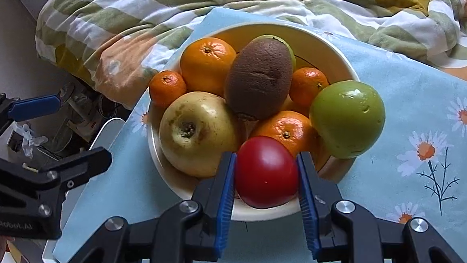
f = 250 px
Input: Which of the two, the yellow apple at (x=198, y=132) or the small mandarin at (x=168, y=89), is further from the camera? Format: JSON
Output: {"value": "small mandarin"}
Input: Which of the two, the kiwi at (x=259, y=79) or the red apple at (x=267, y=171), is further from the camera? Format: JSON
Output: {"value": "kiwi"}
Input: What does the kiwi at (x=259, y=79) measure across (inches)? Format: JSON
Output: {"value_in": 1.9}
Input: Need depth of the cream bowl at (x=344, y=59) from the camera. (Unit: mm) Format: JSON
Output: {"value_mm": 226}
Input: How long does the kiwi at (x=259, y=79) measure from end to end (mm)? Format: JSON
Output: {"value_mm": 68}
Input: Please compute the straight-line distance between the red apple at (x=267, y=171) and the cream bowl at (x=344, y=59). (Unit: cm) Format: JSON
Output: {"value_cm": 16.0}
